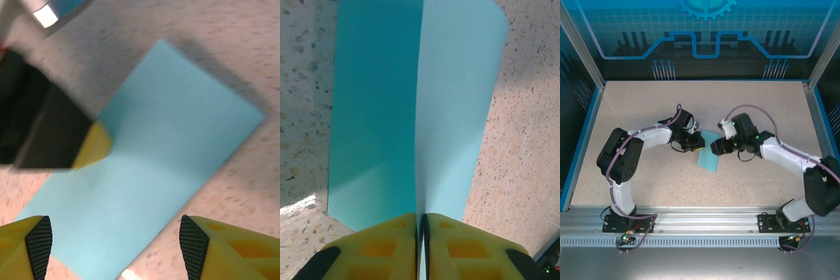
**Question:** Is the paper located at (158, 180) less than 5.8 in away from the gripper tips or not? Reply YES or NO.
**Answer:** YES

